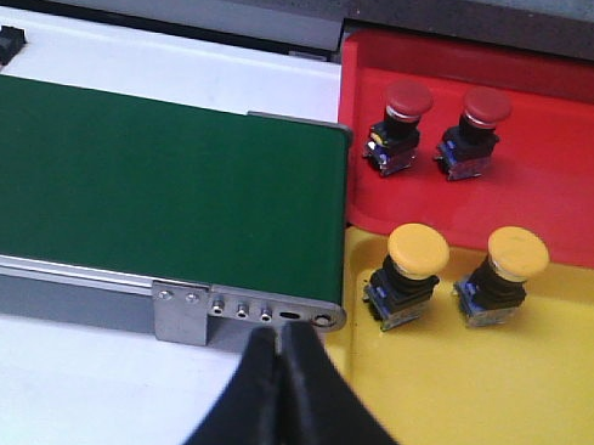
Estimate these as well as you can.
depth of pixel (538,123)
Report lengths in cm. That's 57.4 centimeters.
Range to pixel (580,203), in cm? 51.3 centimeters from the camera.
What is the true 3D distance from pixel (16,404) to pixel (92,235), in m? Best guess: 0.110 meters.
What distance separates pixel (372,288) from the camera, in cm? Pixel (372,288) sits about 40.7 centimeters away.
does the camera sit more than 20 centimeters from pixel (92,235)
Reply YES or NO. YES.
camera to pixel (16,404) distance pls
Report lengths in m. Maybe 0.354 meters.
